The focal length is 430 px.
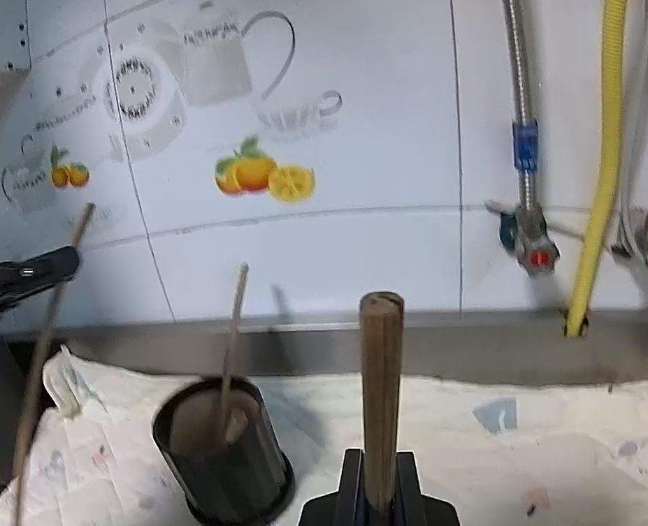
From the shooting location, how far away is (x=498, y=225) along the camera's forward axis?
1.253 feet

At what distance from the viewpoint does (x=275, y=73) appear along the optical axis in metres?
0.365

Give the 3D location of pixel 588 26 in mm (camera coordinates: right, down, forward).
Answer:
(217, -225, 285)

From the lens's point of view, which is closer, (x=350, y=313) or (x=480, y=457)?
(x=480, y=457)

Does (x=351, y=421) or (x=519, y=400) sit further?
(x=351, y=421)

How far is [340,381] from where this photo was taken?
0.448 metres

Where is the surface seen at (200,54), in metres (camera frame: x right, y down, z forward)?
(-0.121, -0.204, 0.366)

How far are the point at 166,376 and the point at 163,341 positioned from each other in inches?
2.03

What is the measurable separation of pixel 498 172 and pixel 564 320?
0.165m

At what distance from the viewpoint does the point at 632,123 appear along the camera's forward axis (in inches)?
12.03

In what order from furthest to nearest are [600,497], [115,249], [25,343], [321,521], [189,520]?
[25,343], [115,249], [189,520], [600,497], [321,521]

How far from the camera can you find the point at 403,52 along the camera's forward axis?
0.337 metres

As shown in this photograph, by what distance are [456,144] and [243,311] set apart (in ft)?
0.934

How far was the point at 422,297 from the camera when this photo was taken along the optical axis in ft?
1.407

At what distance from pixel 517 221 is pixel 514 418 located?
199mm

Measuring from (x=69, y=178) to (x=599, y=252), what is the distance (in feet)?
1.925

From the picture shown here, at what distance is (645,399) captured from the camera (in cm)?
35.4

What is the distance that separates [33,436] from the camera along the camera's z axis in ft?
1.590

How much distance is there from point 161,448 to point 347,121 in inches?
12.58

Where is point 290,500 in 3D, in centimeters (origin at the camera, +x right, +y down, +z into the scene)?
(-3.7, 22.1, 36.0)

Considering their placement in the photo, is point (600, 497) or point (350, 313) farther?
point (350, 313)

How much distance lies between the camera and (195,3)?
346 mm

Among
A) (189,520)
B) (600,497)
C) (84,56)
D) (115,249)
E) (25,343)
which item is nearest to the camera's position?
(600,497)
